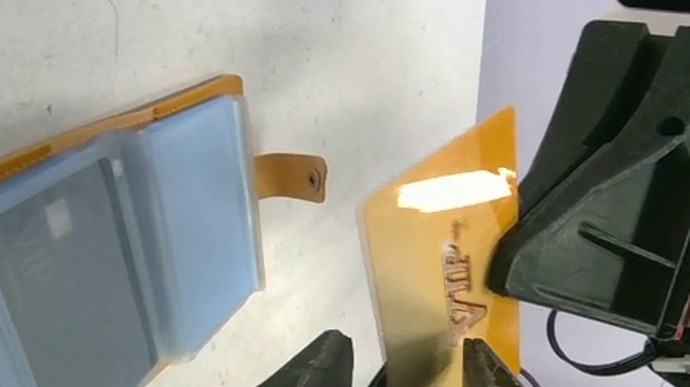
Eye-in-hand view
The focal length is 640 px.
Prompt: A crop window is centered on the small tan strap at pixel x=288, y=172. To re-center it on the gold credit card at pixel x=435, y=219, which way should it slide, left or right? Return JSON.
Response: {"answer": "right"}

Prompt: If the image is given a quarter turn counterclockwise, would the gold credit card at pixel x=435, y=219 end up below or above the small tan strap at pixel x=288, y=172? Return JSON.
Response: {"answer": "above"}

